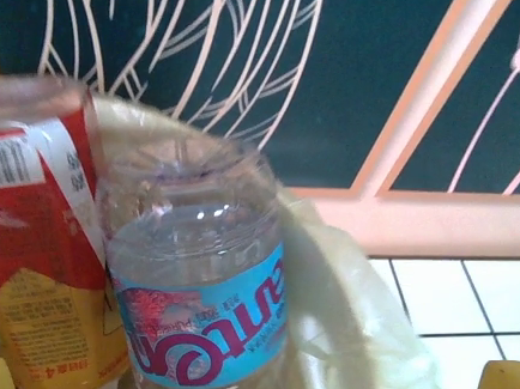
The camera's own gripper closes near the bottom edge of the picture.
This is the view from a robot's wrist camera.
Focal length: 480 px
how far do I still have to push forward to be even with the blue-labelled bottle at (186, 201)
8.4 cm in the pointing direction.
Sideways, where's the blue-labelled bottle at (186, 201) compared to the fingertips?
My estimate is 2.1 cm left.
